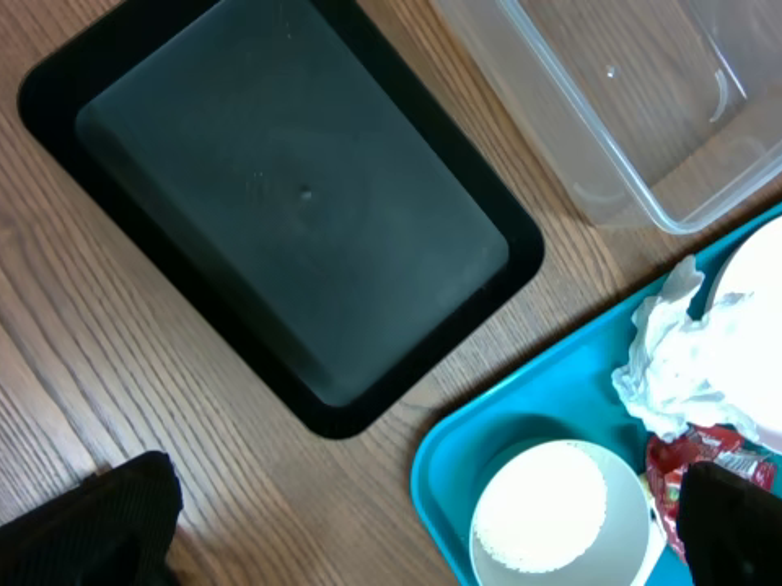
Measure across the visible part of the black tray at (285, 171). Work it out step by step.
Real span ≈ 20.4 cm
Opposite edges: (168, 276), (403, 65)
Span in the image = sqrt((403 - 168)^2 + (276 - 65)^2) = 316 px
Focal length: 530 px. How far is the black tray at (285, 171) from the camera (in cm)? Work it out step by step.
Distance = focal length * real span / span in the image = 530 * 20.4 / 316 = 34.2 cm
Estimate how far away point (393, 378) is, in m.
0.355
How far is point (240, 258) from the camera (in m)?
0.339
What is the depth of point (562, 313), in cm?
37.7
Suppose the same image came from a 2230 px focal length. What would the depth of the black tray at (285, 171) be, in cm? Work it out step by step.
Distance = focal length * real span / span in the image = 2230 * 20.4 / 316 = 144.0 cm
